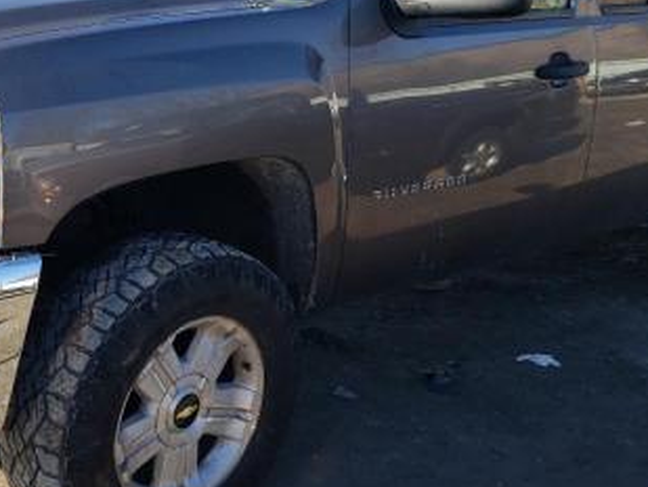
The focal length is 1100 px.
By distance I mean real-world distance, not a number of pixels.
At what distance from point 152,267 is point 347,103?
76cm

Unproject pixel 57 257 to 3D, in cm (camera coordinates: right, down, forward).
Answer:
(-70, 4, 287)

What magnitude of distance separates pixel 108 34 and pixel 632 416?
8.20 feet

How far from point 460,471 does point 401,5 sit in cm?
148

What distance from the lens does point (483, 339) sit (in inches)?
184

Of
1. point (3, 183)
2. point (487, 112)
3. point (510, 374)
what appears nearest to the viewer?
point (3, 183)

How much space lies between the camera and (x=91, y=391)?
8.41 feet

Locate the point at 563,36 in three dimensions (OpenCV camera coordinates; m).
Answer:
(0.82, -0.71, 3.81)

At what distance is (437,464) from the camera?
3.61 m

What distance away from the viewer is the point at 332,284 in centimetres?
331

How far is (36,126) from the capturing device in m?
2.37

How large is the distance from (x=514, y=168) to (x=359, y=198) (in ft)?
2.45

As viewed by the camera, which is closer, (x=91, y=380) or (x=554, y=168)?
(x=91, y=380)

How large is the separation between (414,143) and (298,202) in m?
0.44

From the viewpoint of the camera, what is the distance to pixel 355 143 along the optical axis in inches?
123

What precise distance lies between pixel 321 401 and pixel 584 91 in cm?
143

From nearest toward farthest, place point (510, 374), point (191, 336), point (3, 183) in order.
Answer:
point (3, 183)
point (191, 336)
point (510, 374)

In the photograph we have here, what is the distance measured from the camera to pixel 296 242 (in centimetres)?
313

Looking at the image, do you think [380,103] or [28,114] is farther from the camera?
[380,103]

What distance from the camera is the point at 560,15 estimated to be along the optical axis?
152 inches

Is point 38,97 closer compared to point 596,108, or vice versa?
point 38,97

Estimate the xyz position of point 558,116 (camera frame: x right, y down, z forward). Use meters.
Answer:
(0.80, -0.43, 3.81)

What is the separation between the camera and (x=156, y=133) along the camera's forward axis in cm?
259
